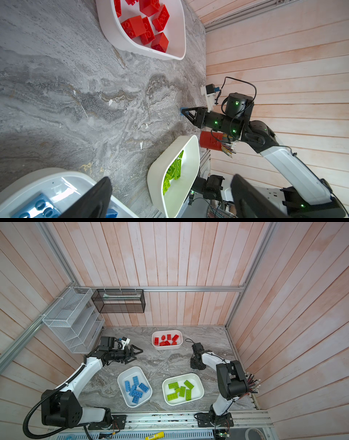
**The lego at (182,113) is on the left or the right of the end effector?**
right

**What distance along the pointing axis separates the jaws from the lego at (182,113)?**
38.7 centimeters

